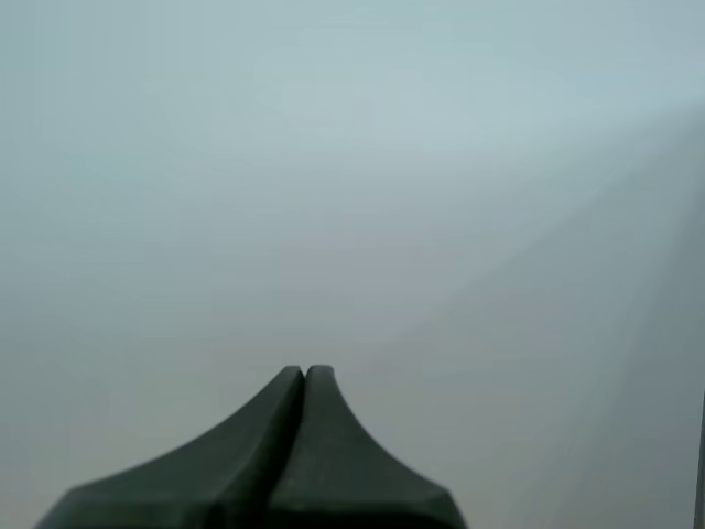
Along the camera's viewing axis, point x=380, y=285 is 560 millimeters out.
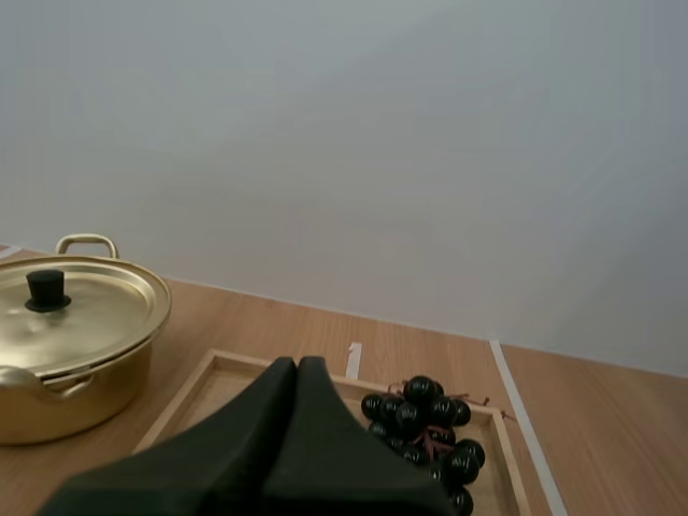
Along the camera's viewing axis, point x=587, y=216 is 434 millimeters out.
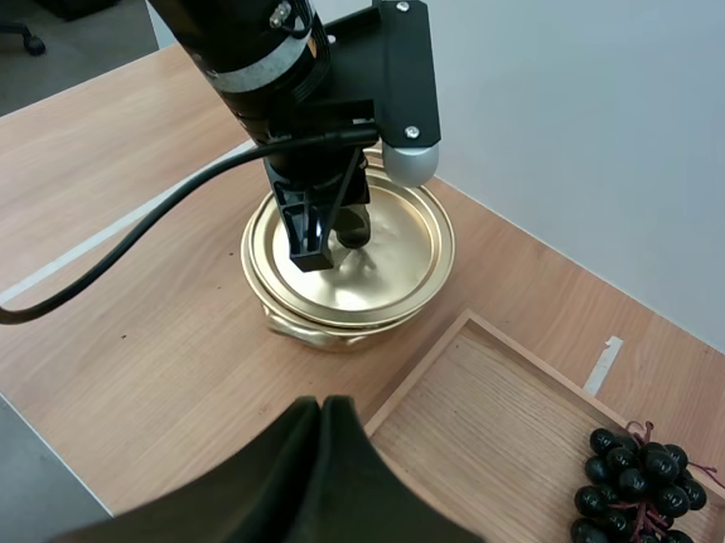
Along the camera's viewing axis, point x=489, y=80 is 454 millimeters out.
